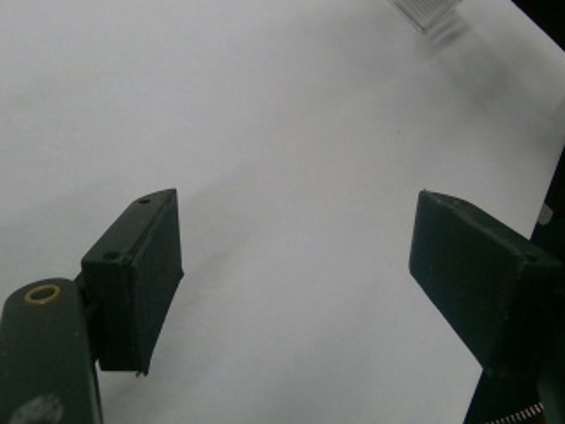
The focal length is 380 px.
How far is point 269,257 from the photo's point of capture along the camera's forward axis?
0.170 m

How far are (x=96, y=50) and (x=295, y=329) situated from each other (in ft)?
0.513

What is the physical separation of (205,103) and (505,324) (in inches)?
6.30

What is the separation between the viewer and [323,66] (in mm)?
249

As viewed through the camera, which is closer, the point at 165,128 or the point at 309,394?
the point at 309,394

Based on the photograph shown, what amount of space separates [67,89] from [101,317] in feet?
0.425

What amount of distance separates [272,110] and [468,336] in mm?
156

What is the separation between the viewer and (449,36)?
35.6cm

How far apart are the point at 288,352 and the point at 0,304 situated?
10.4 centimetres

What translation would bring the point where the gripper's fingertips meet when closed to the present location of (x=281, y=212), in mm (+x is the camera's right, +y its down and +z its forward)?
(-3, -2, 71)

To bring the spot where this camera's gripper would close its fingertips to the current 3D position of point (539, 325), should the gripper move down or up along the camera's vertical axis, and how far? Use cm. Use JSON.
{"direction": "down", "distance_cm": 2.0}

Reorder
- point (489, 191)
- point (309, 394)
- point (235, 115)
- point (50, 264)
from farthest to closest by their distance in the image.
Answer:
point (489, 191), point (235, 115), point (309, 394), point (50, 264)

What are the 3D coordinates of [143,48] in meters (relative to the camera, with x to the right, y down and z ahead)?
(-0.070, -0.082, 0.188)

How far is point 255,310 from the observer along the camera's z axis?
15.6cm

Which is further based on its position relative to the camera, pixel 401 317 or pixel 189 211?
pixel 401 317

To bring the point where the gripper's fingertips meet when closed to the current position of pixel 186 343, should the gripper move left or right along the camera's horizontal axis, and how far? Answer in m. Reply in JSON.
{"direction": "left", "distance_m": 0.038}

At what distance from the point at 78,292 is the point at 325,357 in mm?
118

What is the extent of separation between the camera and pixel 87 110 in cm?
15.9

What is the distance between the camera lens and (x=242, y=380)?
0.142 m

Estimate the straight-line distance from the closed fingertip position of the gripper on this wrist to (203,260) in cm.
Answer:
5.8

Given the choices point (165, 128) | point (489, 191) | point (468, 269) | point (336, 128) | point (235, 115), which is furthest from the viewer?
point (489, 191)

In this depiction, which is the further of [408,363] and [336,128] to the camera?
[336,128]

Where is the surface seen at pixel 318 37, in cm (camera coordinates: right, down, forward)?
(2.4, -11.8, 26.1)

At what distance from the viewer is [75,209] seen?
13.9 centimetres

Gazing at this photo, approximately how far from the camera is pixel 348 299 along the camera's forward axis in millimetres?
180

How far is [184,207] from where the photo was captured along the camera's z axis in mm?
161

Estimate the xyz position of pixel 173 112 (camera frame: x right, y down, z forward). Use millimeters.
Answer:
(-52, -48, 179)
